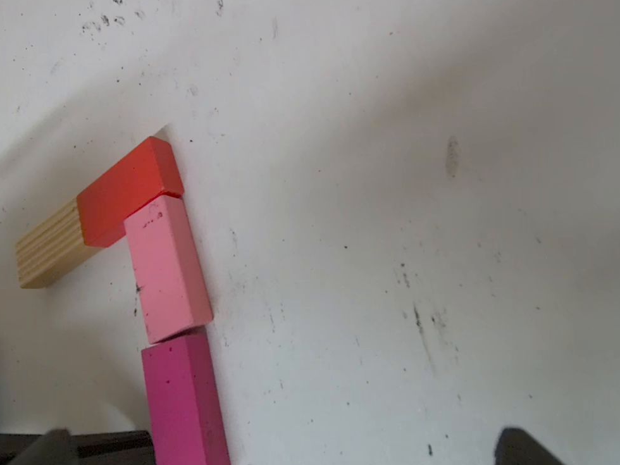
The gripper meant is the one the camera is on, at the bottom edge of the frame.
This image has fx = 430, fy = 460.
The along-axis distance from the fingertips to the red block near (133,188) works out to 5.4 inches.
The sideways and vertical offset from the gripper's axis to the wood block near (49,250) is 5.3 inches left and 1.5 inches down.
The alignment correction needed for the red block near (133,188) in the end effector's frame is 3.0 inches left and 0.1 inches up.
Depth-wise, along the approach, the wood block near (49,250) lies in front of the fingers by 5.9 inches.
